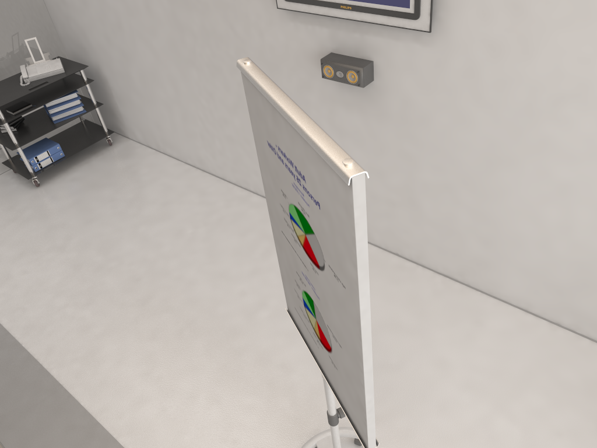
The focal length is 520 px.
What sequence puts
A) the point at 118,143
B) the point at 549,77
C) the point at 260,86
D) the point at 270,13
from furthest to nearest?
the point at 118,143, the point at 270,13, the point at 549,77, the point at 260,86

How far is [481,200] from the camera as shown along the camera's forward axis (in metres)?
2.97

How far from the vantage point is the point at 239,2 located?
10.9ft

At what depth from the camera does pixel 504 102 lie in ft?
8.35

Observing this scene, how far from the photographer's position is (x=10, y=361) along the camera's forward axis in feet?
11.1

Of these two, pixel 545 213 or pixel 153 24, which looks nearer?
pixel 545 213

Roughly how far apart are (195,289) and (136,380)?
30.1 inches

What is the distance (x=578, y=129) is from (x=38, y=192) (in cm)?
455

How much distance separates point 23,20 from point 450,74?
4.27 meters

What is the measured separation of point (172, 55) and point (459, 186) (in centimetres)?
252

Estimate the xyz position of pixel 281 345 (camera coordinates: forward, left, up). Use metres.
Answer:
(3.25, 0.11, -0.76)

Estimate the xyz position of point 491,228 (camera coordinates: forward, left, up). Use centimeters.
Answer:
(304, -113, -3)

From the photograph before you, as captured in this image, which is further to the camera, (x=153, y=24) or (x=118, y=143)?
(x=118, y=143)

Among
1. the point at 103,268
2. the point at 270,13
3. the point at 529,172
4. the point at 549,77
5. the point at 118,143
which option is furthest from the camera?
the point at 118,143

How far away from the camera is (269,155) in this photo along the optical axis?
148 centimetres

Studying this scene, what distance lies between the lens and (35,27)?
5.04 m

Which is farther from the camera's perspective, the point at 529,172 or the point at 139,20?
the point at 139,20

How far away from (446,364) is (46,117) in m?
4.37

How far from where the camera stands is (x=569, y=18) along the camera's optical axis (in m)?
2.15

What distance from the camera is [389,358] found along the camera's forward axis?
3082 millimetres

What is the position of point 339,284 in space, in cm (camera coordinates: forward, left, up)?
(128, -10, -15)

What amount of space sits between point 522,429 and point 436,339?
0.67 meters

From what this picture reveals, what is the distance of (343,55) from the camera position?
302 cm
